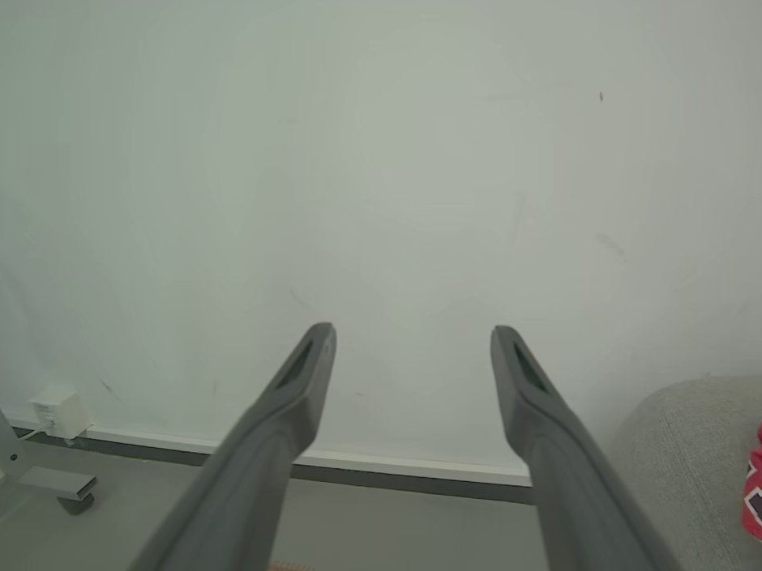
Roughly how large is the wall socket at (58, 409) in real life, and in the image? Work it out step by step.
True size ≈ 11.4 cm
Edges: (47, 390), (75, 437)
Apparent size = √((75 - 47)² + (437 - 390)²) = 55 px
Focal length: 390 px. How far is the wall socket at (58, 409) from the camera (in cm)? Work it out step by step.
Distance = focal length × true size / apparent size = 390 × 11.4 / 55 = 80.8 cm
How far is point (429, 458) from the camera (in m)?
0.67
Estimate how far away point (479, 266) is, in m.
0.51
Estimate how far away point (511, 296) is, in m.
0.52
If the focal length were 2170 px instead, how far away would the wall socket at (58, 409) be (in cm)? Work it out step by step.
Distance = focal length × true size / apparent size = 2170 × 11.4 / 55 = 449.8 cm
